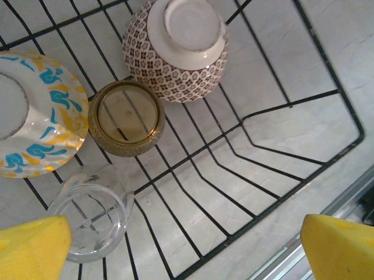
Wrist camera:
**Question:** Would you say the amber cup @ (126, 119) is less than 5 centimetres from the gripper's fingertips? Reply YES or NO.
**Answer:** NO

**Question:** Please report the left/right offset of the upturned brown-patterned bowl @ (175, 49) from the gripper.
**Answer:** 0.7 centimetres left

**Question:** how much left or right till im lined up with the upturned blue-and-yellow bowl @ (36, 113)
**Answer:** 11.4 centimetres left

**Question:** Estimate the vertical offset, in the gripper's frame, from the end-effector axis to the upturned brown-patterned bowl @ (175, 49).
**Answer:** 5.6 centimetres up

